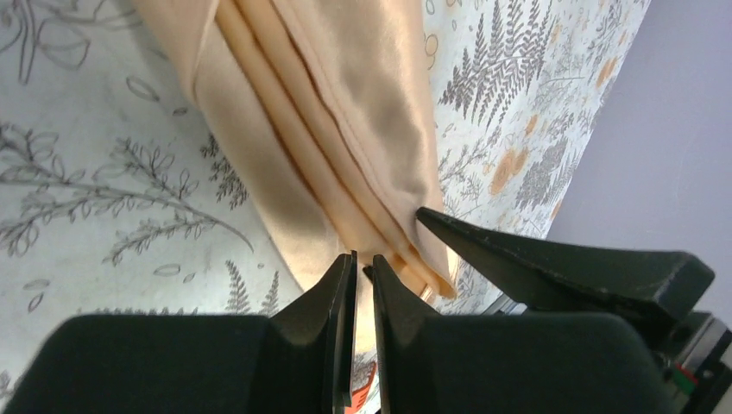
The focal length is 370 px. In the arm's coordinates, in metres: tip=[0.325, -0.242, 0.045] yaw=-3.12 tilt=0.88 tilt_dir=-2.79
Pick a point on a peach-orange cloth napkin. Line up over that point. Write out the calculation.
Peach-orange cloth napkin: pixel (303, 69)
Going straight down, the gripper lands at: (328, 237)
Gap right in the image ~ 0.000 m
Gap up in the image ~ 0.068 m
Image right, in the arm's axes = (cos(yaw), sin(yaw)) = (cos(-3.12), sin(-3.12)) = (-1.000, -0.022)
Image up, in the arm's axes = (-sin(yaw), cos(yaw)) = (0.022, -1.000)
Move = gap right * image right + gap up * image up = 0.000 * (-1.000, -0.022) + 0.068 * (0.022, -1.000) = (0.001, -0.068) m
Target = tip + move = (0.325, -0.242) + (0.001, -0.068) = (0.326, -0.310) m
Length of the move = sqrt(0.001**2 + (-0.068)**2) = 0.068 m
Lined up to begin with (within 0.02 m)? 0.068 >= 0.02, so no
